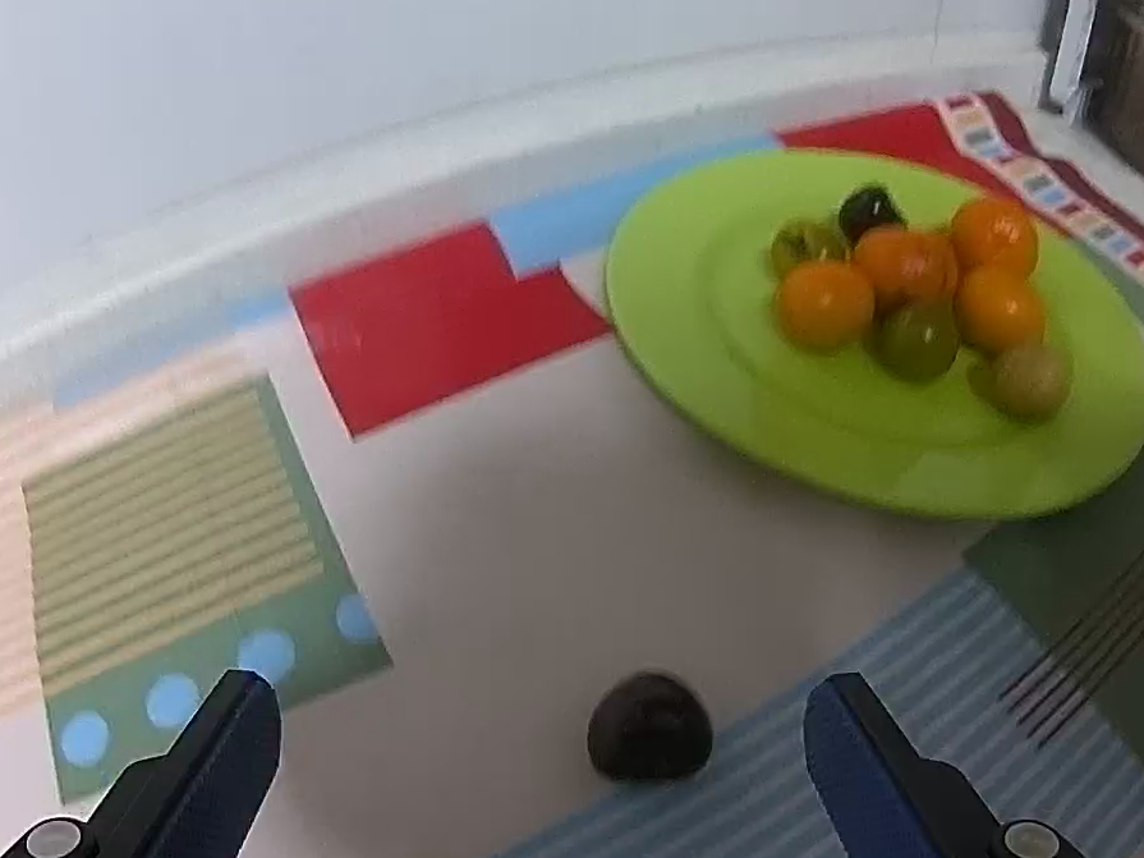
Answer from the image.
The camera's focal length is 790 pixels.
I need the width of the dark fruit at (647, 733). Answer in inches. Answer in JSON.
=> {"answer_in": 1.1}
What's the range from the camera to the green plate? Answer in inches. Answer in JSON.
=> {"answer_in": 11.3}
